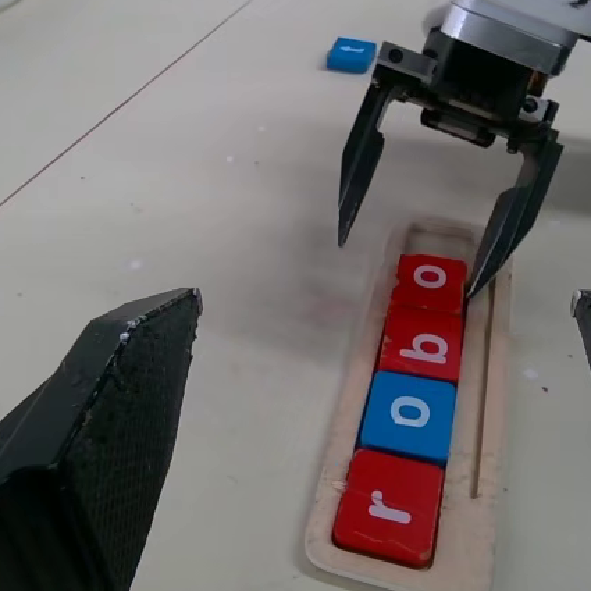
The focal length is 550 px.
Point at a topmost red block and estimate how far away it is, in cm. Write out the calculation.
Pixel: (428, 280)
Opposite edges: (397, 277), (463, 288)
Span in pixels = √((463 - 397)² + (288 - 277)²) = 67 px
Actual span ≈ 2.9 cm
Depth = focal length × actual span / span in pixels = 550 × 2.9 / 67 = 23.8 cm
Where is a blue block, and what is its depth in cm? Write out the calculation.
Pixel: (408, 419)
Opposite edges: (367, 406), (451, 425)
Span in pixels = √((451 - 367)² + (425 - 406)²) = 86 px
Actual span ≈ 3.1 cm
Depth = focal length × actual span / span in pixels = 550 × 3.1 / 86 = 19.8 cm
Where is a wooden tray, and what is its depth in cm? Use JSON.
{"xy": [459, 575], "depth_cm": 16.7}
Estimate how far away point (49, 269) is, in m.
0.26
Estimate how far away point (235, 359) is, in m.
0.23
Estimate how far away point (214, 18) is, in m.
0.45
